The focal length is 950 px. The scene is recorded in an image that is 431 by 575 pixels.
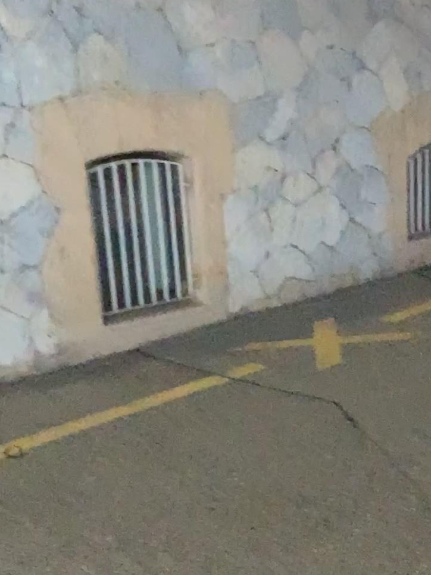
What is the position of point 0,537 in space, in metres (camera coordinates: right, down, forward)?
(-0.82, 0.95, 3.60)

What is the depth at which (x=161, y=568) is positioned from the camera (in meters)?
3.22

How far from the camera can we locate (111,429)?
15.5 feet

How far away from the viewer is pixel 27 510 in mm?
3838

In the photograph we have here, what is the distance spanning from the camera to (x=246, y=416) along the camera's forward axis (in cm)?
472

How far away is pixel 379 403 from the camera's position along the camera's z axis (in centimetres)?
472

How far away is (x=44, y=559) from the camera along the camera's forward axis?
133 inches

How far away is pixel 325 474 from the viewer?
3912 millimetres

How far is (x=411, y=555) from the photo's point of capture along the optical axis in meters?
3.17

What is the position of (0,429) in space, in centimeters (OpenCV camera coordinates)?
(-112, 75, 499)

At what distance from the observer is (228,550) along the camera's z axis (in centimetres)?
331
